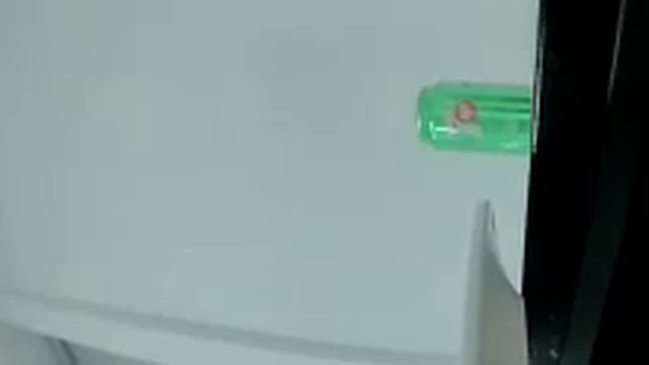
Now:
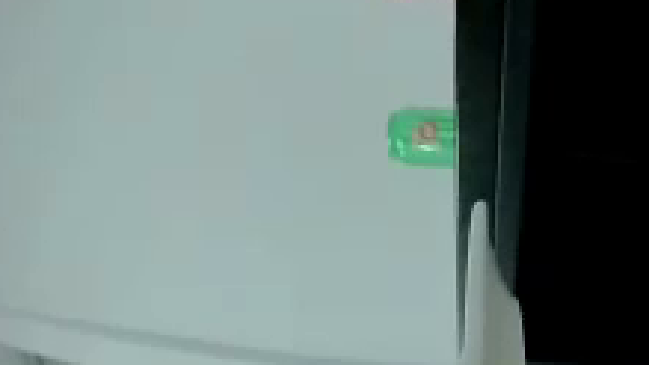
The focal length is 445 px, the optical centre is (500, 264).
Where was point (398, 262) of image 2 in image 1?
[431, 252]
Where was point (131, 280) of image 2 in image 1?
[149, 268]
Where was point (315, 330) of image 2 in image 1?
[342, 322]
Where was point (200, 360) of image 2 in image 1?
[223, 350]
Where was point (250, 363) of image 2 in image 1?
[275, 354]
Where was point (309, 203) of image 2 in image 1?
[333, 188]
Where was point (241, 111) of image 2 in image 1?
[255, 88]
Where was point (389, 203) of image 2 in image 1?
[421, 188]
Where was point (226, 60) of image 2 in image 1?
[237, 33]
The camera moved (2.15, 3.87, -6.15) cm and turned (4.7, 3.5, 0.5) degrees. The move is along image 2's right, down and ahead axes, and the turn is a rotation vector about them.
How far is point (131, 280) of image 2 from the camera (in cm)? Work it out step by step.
Match in image 1: (149, 268)
Lens distortion: too large to triangulate
Depth ~ 72.8 cm
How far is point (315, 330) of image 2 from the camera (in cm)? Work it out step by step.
Match in image 1: (342, 322)
Lens distortion: too large to triangulate
Depth ~ 73.5 cm
